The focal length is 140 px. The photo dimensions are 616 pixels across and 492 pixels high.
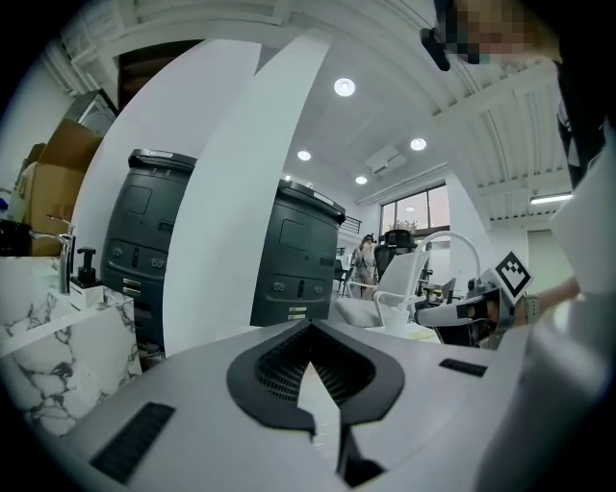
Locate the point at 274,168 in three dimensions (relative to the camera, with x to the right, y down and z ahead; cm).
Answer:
(-8.2, -19.8, 33.2)

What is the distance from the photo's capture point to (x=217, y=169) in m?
0.283

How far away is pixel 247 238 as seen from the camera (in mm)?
306

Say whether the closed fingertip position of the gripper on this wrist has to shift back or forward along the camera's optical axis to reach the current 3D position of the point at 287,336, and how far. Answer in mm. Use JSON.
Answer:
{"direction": "back", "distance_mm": 29}

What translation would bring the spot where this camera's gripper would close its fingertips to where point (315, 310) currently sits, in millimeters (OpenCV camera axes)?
(34, 292, 635)

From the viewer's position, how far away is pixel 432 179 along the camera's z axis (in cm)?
408.3

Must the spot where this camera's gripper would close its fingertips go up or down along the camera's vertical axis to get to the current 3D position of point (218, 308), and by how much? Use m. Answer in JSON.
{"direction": "down", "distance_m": 0.083}

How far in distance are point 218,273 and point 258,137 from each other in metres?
0.354

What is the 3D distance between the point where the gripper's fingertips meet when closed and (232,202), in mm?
299

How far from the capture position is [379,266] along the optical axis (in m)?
1.441

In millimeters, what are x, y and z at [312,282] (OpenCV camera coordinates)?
(25, 180, 735)

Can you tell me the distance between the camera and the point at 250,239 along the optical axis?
1.012 feet

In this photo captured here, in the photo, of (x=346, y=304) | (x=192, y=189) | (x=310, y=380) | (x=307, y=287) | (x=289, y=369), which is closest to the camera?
(x=289, y=369)

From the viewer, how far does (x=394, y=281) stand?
1011mm

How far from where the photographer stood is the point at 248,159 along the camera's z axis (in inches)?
12.17

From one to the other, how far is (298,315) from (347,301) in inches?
20.45

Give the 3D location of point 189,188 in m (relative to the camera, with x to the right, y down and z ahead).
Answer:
(-0.269, -0.134, 0.262)

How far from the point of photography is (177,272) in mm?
248

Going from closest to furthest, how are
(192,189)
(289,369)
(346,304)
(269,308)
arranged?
(289,369), (192,189), (269,308), (346,304)

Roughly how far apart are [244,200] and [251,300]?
228 millimetres

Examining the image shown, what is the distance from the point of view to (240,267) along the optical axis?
0.298 m

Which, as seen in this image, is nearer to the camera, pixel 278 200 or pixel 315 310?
pixel 278 200

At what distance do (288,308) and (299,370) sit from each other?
0.610 meters

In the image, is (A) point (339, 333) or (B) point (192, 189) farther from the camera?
(B) point (192, 189)

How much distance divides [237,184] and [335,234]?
63.8cm

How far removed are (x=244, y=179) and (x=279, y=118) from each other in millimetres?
232

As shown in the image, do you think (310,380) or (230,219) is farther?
(230,219)
